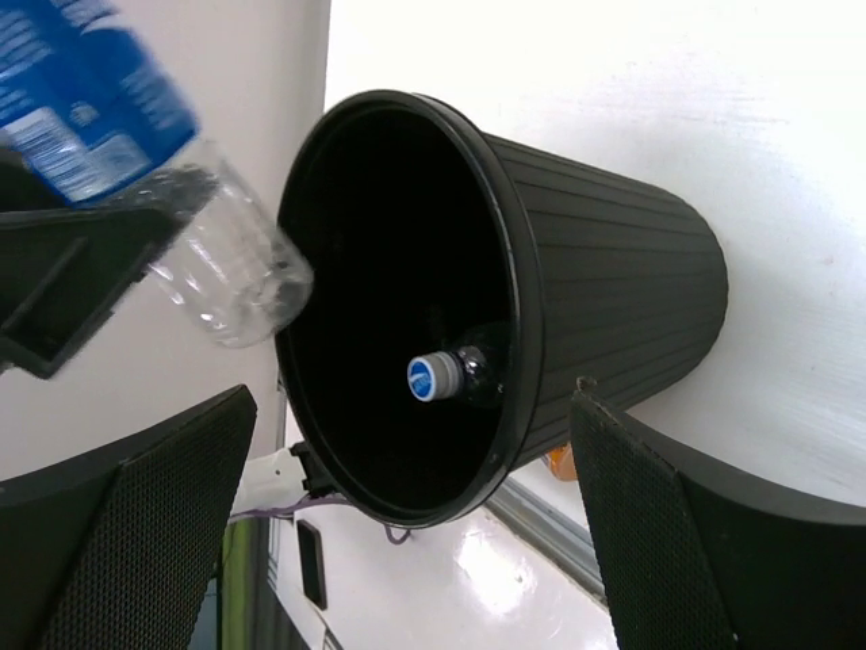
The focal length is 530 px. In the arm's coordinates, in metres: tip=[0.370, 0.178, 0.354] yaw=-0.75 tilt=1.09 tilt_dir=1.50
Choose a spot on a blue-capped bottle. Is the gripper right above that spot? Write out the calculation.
Blue-capped bottle: pixel (467, 371)
Where the gripper would land: (800, 320)
Error right in the picture ≈ -0.137 m
Error up in the picture ≈ -0.035 m
Picture right, in the arm's axes = (cos(yaw), sin(yaw)) = (cos(-0.75), sin(-0.75)) = (0.732, -0.682)
Picture up, in the arm's axes = (-sin(yaw), cos(yaw)) = (0.682, 0.732)
Move = error right · picture right + error up · picture up = -0.137 · (0.732, -0.682) + (-0.035) · (0.682, 0.732) = (-0.124, 0.068) m
Target = tip + move = (0.370, 0.178) + (-0.124, 0.068) = (0.246, 0.246) m
Length of the move = √((-0.124)² + 0.068²) = 0.141 m
Lined up (within 0.02 m)? 0.141 ≥ 0.02, so no
